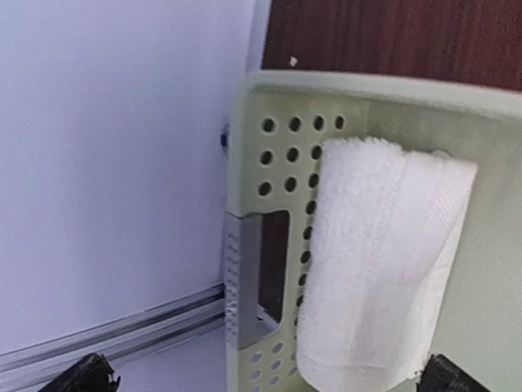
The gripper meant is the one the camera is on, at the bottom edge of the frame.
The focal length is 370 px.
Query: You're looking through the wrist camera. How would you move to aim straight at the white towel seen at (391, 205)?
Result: Right by 4.9cm and up by 2.4cm.
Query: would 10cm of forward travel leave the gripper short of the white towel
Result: Nope.
